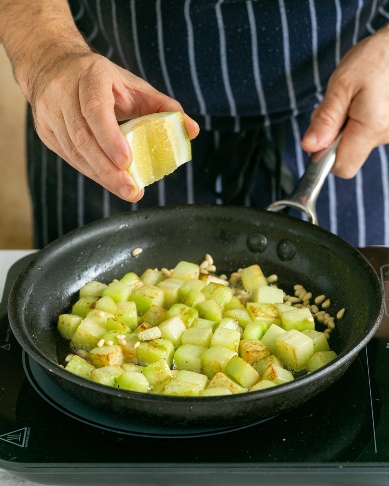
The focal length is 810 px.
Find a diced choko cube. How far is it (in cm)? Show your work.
Pixel: (294, 349)
Edges: (285, 332), (303, 367)
Size in pixels = sqrt((303 - 285)^2 + (367 - 332)^2) = 39 px
Real size: about 2.9 cm
Depth = focal length * real size / size in pixels = 810 * 2.9 / 39 = 60.2 cm
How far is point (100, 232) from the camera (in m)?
0.724
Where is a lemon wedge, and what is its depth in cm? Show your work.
Pixel: (157, 145)
Edges: (139, 190), (170, 111)
Size in pixels = sqrt((170 - 139)^2 + (190 - 111)^2) = 85 px
Real size: about 6.2 cm
Depth = focal length * real size / size in pixels = 810 * 6.2 / 85 = 59.1 cm
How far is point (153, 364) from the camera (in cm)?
59.2
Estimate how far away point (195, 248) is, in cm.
76.4
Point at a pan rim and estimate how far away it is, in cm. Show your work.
Pixel: (182, 399)
Edges: (10, 315), (378, 320)
Size in pixels = sqrt((378 - 10)^2 + (320 - 315)^2) = 368 px
Real size: about 24.6 cm
Depth = focal length * real size / size in pixels = 810 * 24.6 / 368 = 54.1 cm
